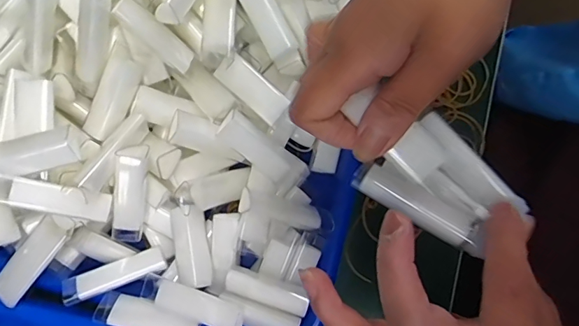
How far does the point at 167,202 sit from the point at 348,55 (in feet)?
0.604

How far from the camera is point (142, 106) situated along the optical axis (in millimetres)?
299

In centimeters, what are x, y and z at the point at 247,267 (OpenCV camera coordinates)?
(-2.8, 7.0, 30.7)

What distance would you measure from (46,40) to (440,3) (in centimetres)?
23.7

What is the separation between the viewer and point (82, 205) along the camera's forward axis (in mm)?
279

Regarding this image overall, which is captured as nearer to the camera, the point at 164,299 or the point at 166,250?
the point at 164,299

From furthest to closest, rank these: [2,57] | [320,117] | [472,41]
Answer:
[2,57]
[320,117]
[472,41]

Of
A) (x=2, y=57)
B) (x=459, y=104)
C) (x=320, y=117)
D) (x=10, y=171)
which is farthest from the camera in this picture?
(x=459, y=104)

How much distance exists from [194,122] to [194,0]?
3.28 inches

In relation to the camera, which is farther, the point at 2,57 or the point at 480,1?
the point at 2,57

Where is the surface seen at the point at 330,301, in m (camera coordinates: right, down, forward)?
(0.017, 0.059, 0.194)

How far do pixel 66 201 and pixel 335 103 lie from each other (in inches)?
7.06

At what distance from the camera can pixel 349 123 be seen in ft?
0.695

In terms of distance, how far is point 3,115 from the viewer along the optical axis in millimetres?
275

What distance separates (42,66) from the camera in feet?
0.955

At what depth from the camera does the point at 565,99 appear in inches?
10.94

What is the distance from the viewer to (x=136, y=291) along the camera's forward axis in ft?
0.993

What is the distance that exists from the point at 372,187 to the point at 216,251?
5.02 inches

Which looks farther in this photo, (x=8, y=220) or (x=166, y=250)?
(x=166, y=250)

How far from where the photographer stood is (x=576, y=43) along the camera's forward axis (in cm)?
34.8

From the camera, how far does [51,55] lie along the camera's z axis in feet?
0.964

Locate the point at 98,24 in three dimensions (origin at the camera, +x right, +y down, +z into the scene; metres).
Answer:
(-0.116, -0.084, 0.278)

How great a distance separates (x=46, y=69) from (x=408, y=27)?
9.19 inches
